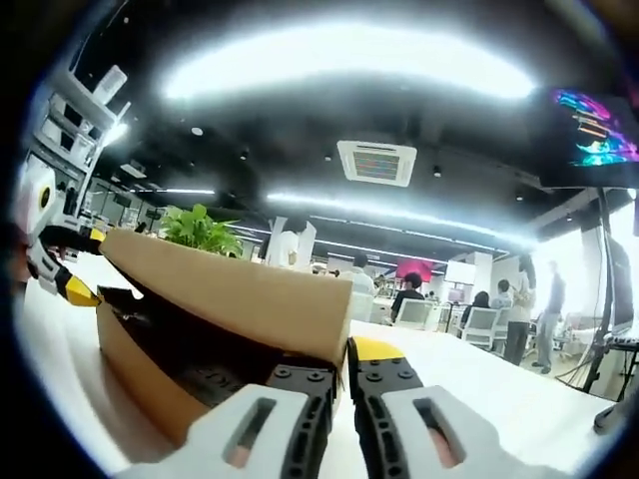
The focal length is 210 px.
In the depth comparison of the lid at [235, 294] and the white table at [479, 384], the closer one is the lid.
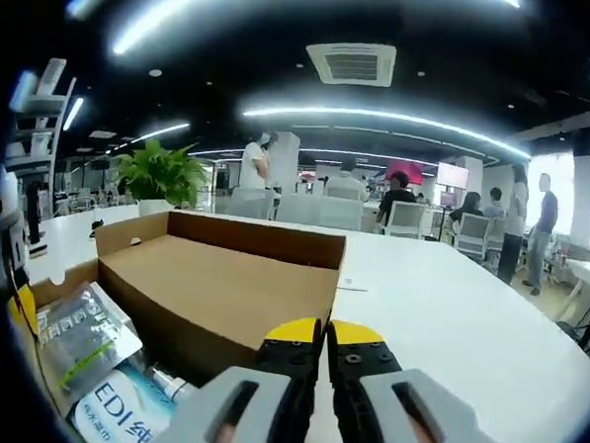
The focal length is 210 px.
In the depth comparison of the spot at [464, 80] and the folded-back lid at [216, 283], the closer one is the folded-back lid at [216, 283].
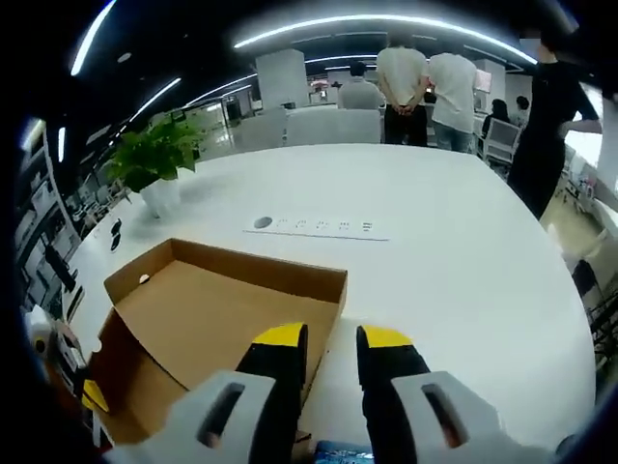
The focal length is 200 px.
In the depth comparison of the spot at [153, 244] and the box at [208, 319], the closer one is the box at [208, 319].
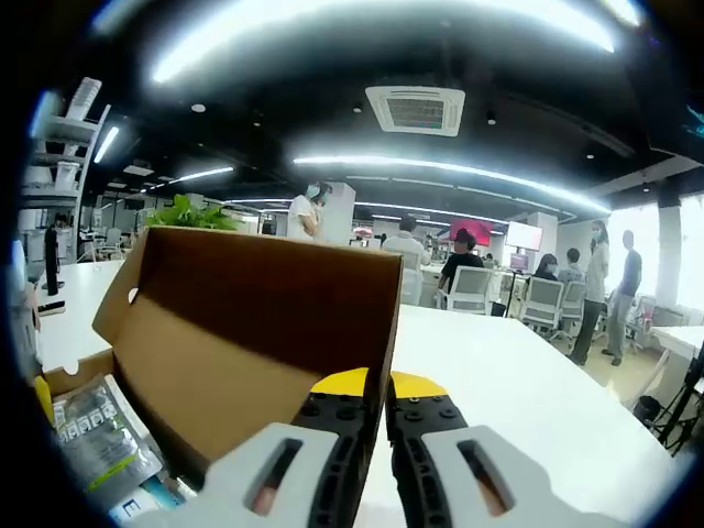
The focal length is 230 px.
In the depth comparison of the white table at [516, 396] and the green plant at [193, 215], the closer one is the white table.
